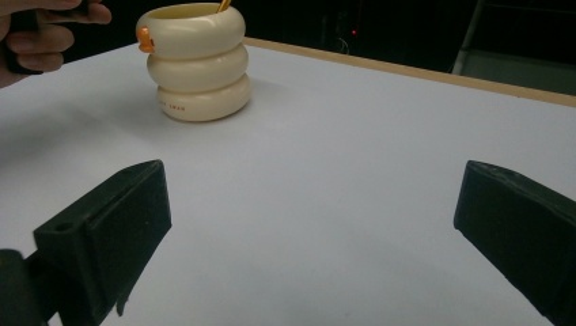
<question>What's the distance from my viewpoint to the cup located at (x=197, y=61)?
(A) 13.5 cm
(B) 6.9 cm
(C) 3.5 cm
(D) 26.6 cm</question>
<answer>D</answer>
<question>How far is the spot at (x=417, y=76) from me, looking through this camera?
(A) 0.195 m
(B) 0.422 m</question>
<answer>B</answer>
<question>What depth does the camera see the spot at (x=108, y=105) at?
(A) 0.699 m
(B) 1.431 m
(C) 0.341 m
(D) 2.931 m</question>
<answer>C</answer>
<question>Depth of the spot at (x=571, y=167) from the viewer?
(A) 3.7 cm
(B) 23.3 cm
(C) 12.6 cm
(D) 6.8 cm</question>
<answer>B</answer>
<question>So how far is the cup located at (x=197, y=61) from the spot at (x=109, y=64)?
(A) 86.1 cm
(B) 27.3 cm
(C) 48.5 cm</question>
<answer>B</answer>
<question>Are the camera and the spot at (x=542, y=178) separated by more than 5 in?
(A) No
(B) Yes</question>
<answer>B</answer>
